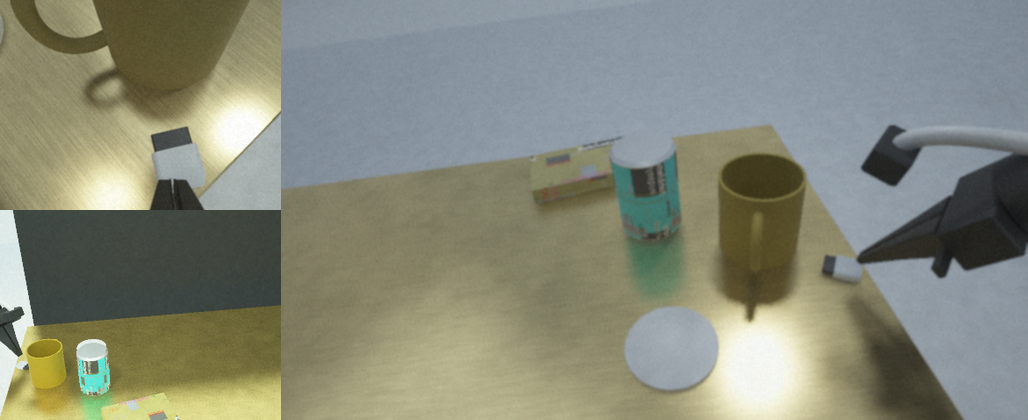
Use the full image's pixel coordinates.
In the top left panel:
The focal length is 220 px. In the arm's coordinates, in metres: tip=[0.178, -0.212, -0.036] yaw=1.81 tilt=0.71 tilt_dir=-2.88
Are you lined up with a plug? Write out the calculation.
Plug: pixel (177, 157)
Spot straight below the gripper: (169, 183)
Error right in the image ≈ 0.005 m
Error up in the image ≈ 0.015 m
Image right, in the arm's axes = (cos(yaw), sin(yaw)) = (cos(1.81), sin(1.81)) = (-0.237, 0.972)
Image up, in the arm's axes = (-sin(yaw), cos(yaw)) = (-0.972, -0.237)
Move = error right * image right + error up * image up = 0.005 * (-0.237, 0.972) + 0.015 * (-0.972, -0.237) = (-0.016, 0.001) m
New position = tip + move = (0.178, -0.212) + (-0.016, 0.001) = (0.162, -0.211) m
Length of the move = sqrt((-0.016)^2 + 0.001^2) = 0.016 m
Lined up (within 0.02 m)? 0.016 < 0.02, so yes
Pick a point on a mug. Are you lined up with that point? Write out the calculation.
Mug: pixel (149, 30)
Spot straight below the gripper: (169, 183)
Error right in the image ≈ -0.011 m
Error up in the image ≈ 0.064 m
Image right, in the arm's axes = (cos(yaw), sin(yaw)) = (cos(1.81), sin(1.81)) = (-0.237, 0.972)
Image up, in the arm's axes = (-sin(yaw), cos(yaw)) = (-0.972, -0.237)
Move = error right * image right + error up * image up = -0.011 * (-0.237, 0.972) + 0.064 * (-0.972, -0.237) = (-0.060, -0.026) m
New position = tip + move = (0.178, -0.212) + (-0.060, -0.026) = (0.118, -0.238) m
Length of the move = sqrt((-0.060)^2 + (-0.026)^2) = 0.065 m
Lined up (within 0.02 m)? 0.065 >= 0.02, so no
